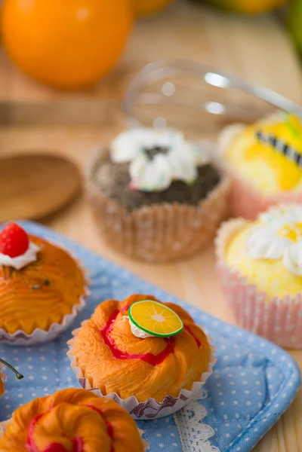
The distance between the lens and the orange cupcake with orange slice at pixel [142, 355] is 36 centimeters.
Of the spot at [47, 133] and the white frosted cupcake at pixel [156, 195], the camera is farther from the spot at [47, 133].
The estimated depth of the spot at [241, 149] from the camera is 52 centimeters.
